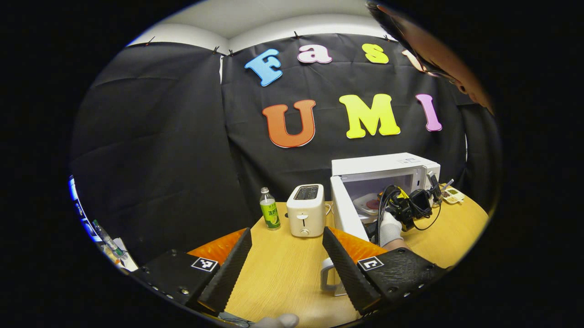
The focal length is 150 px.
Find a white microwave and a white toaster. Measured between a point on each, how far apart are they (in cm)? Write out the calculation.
White microwave: at (385, 164), depth ≈ 45.5 cm
White toaster: at (305, 209), depth ≈ 43.2 cm
Gap across the image ≈ 34.2 cm
Depth gap = 45.5 - 43.2 = 2.3 cm
Straight-line distance = √(gap across the image² + depth gap²) = √(34.2² + 2.3²) = 34.3 cm
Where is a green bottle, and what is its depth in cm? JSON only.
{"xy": [270, 209], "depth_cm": 51.1}
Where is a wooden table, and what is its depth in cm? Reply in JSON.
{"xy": [283, 273], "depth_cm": 30.7}
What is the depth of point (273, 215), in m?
0.520
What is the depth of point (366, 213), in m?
0.461
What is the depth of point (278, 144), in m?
0.801
